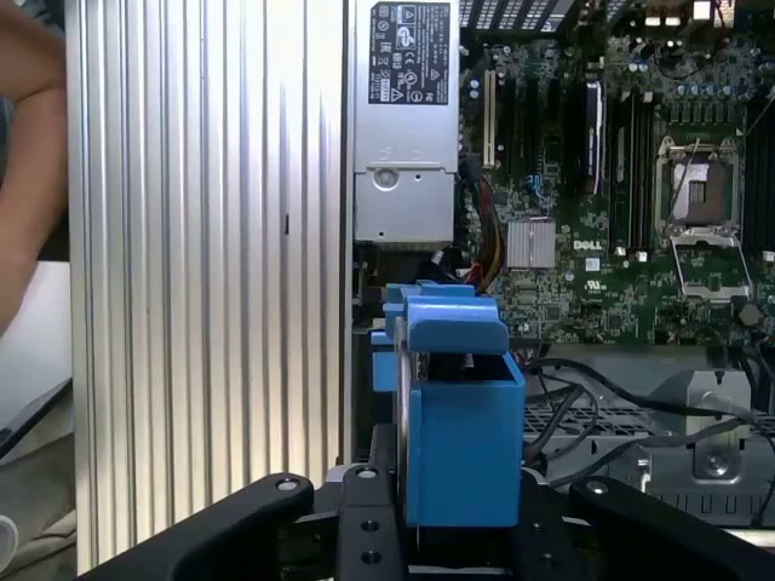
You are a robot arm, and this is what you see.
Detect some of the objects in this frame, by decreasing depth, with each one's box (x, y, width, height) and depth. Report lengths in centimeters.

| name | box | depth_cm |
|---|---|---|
| black cable | [737, 353, 23, 43] | 45.2 |
| green motherboard | [460, 35, 315, 310] | 44.6 |
| black cable | [526, 357, 226, 65] | 41.6 |
| black cable | [550, 419, 194, 69] | 33.7 |
| silver power supply | [354, 0, 105, 245] | 29.9 |

